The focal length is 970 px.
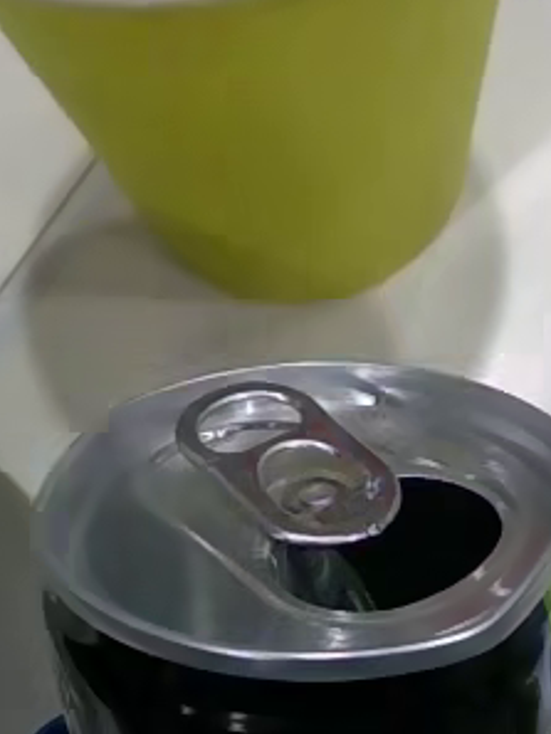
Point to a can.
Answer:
[315, 690]

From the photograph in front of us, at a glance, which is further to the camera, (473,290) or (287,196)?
(473,290)

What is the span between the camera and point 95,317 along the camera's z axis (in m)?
0.466

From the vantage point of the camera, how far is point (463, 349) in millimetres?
430

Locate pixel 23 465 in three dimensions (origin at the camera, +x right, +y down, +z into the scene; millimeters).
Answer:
(-112, 45, 442)

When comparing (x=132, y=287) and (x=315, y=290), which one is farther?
(x=132, y=287)

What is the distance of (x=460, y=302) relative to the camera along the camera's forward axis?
43.9cm

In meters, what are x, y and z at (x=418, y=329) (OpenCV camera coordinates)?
(0.065, -0.017, 0.437)

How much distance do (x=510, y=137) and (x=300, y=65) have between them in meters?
0.226

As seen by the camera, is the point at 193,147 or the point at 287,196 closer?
the point at 193,147

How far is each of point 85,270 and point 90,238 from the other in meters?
0.017

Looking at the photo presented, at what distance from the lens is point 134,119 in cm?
30.5

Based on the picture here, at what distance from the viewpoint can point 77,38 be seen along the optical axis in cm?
26.0

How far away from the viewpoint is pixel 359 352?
0.438 m

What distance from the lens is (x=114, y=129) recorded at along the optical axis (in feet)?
1.060

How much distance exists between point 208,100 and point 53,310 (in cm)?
21.3

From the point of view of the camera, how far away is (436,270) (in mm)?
447

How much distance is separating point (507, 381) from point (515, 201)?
0.091m
